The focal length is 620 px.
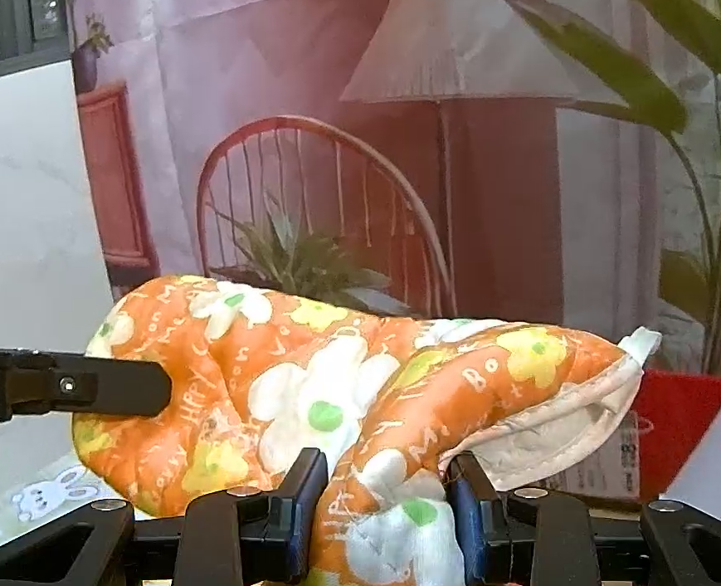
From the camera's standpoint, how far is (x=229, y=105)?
0.746 m

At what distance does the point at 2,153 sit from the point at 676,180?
3.812ft

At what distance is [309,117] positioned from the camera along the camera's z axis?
667 millimetres

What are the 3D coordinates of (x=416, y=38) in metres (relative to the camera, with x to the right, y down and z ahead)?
(0.051, -0.243, 0.556)

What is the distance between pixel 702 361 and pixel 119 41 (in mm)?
904

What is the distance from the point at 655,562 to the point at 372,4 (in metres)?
0.597

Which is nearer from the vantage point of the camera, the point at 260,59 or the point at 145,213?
the point at 260,59

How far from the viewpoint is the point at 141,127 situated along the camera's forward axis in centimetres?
88.4

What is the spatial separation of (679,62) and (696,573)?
489mm

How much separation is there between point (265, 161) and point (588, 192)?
0.384 meters

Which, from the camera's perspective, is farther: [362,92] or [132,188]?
[132,188]

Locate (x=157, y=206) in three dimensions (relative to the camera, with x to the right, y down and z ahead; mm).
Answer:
(-313, -134, 913)

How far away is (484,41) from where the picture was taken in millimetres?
519

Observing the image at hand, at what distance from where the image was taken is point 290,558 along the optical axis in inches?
3.68

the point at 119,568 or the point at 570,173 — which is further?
the point at 570,173

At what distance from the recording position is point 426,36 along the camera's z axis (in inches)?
21.64

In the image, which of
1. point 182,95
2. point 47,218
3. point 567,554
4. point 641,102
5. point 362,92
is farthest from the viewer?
point 47,218

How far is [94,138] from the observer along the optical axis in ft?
3.223

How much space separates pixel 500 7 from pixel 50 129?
3.154 ft

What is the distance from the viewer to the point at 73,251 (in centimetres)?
117.7

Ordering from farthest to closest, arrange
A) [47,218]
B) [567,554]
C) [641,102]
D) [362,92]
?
[47,218]
[362,92]
[641,102]
[567,554]

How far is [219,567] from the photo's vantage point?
0.235ft

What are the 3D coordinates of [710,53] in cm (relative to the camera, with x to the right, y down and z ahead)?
(28.1, -19.9, 41.9)
